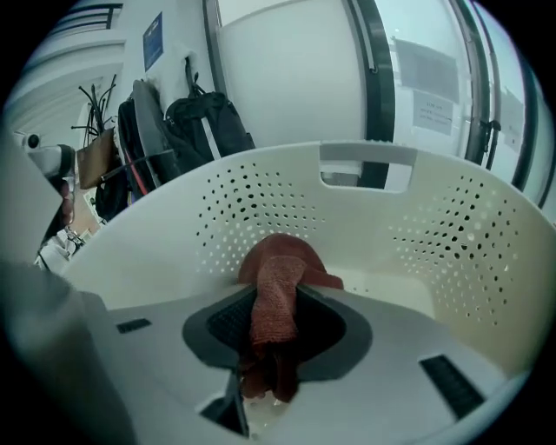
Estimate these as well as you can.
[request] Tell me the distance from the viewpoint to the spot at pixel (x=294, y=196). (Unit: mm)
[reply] 123 mm.
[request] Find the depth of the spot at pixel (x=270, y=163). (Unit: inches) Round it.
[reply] 4 in.
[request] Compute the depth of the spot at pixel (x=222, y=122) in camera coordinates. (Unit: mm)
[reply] 377 mm.
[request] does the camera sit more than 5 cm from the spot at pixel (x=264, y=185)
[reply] Yes.
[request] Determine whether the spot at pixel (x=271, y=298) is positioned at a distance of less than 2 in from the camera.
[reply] No.
